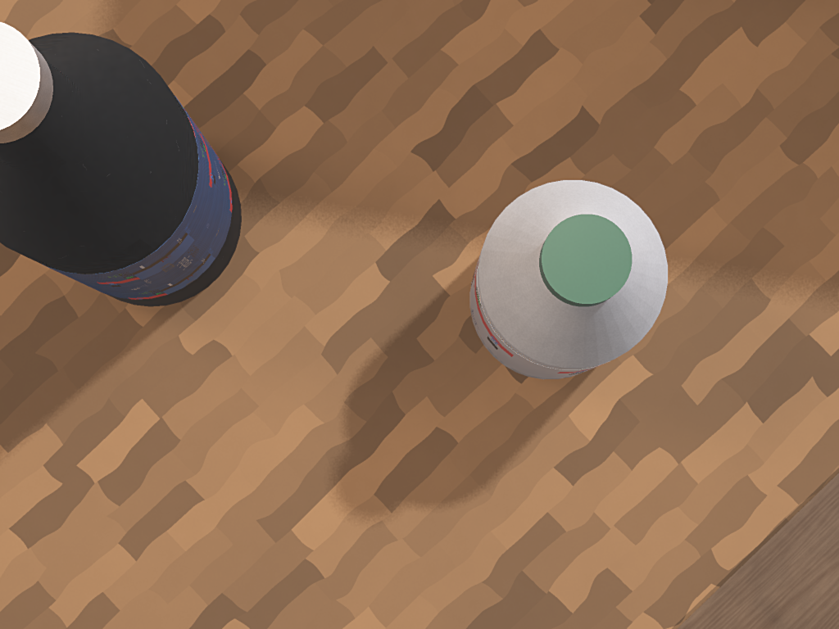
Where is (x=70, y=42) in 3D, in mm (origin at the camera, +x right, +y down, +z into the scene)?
(-111, -87, 573)

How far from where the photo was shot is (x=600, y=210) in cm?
62.9

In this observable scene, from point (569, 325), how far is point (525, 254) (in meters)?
0.029

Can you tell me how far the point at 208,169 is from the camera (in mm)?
651

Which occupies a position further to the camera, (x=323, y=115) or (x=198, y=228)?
(x=323, y=115)

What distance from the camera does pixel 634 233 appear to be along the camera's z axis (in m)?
0.632

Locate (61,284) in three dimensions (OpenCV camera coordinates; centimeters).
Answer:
(-15.3, -1.3, 76.9)

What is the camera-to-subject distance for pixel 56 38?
1.901ft

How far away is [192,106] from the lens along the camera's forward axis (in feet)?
2.540

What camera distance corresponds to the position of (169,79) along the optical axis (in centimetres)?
77.5

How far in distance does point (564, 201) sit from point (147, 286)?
165 mm

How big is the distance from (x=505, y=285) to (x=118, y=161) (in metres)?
0.152

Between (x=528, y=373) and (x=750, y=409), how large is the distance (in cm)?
9.9

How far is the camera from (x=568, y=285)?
1.952ft

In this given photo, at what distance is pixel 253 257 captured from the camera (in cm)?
77.0

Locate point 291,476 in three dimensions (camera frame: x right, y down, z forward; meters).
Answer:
(-0.054, 0.069, 0.763)

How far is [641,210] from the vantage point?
2.128 ft

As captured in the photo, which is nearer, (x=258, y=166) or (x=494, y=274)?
(x=494, y=274)

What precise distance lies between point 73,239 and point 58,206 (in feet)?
0.067

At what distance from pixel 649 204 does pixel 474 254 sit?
0.078 m

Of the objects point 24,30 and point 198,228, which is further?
point 24,30
